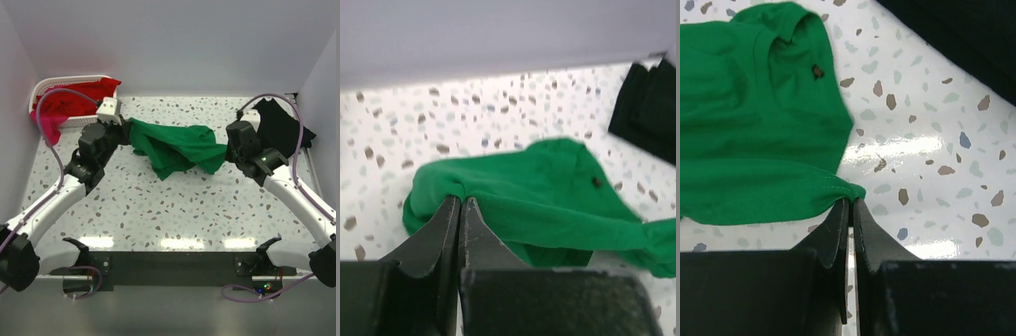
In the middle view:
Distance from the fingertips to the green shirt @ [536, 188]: 0.310 m.
